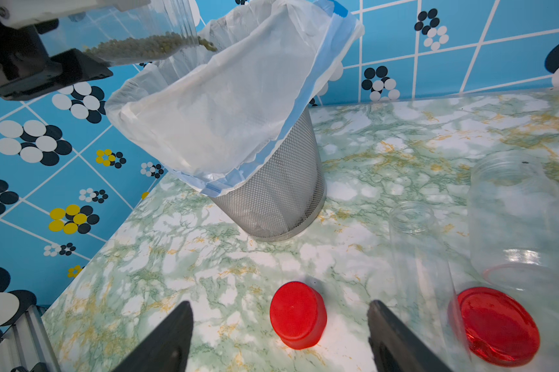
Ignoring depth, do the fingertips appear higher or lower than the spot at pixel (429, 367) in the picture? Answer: Higher.
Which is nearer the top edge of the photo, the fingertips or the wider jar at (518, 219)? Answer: The wider jar at (518, 219).
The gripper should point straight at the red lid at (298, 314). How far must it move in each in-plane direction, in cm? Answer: Right by 2.7 centimetres and down by 15.8 centimetres.
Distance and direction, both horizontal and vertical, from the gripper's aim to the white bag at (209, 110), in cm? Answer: Left by 5.7 centimetres and up by 6.2 centimetres.
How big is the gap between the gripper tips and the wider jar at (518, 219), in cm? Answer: 34.9 centimetres.
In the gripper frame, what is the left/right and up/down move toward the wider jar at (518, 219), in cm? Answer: Right by 30.1 centimetres and down by 6.4 centimetres.
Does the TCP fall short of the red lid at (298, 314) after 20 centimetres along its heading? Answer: No.
